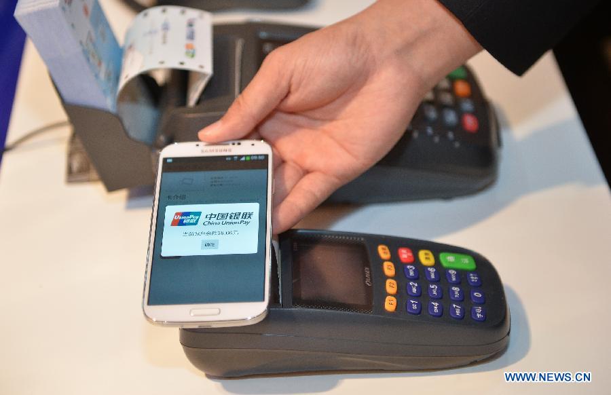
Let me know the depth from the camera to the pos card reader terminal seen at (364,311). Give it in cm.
49.3
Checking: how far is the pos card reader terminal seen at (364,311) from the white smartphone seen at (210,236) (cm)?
9.9
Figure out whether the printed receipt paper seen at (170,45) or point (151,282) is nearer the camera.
point (151,282)
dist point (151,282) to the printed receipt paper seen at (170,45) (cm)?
16.8
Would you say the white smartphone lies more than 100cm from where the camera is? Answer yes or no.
No.
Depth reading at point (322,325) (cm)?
48.7
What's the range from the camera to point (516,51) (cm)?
57.3
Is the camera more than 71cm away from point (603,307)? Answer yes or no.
No.
